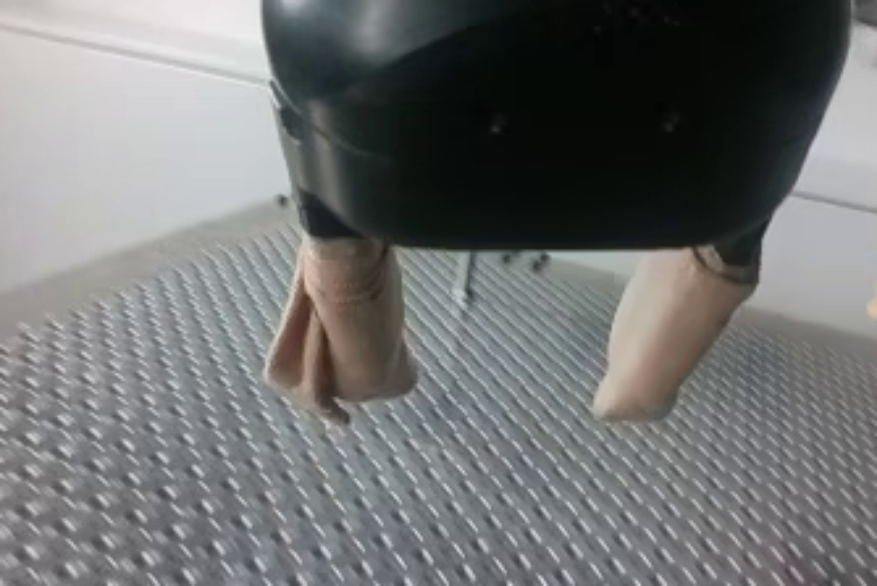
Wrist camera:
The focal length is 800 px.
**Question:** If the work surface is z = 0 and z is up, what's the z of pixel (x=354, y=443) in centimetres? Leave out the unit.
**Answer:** 0.0

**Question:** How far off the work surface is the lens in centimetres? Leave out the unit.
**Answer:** 24.2

